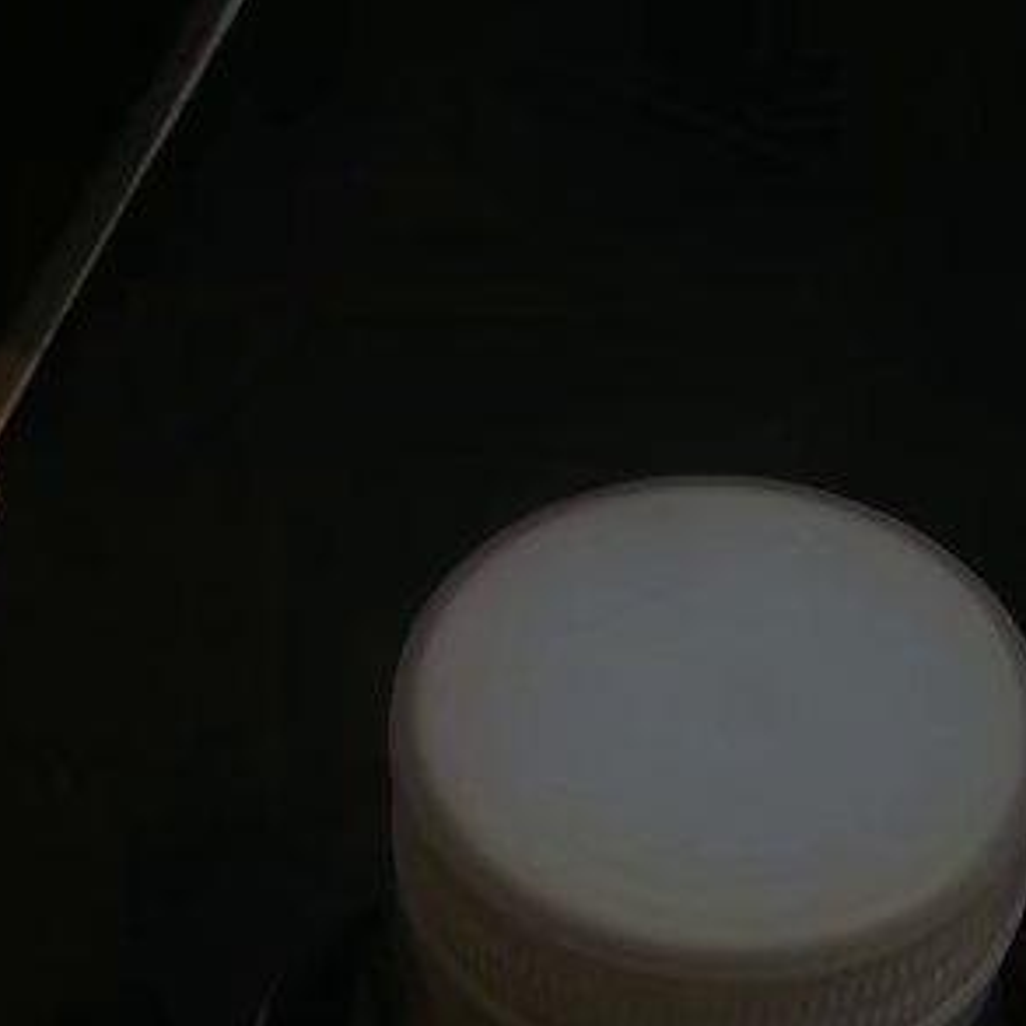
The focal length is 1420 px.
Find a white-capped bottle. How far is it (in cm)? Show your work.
Position in the image: (712, 842)
Edges: (413, 991), (987, 995)
Size in the image = √((987 − 413)² + (995 − 991)²) = 574 px
Real size ≈ 3.0 cm
Distance from the camera = focal length × real size ÷ size in the image = 1420 × 3.0 ÷ 574 = 7.4 cm
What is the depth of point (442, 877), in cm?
7.0
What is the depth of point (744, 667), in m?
0.077
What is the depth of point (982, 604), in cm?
8.3
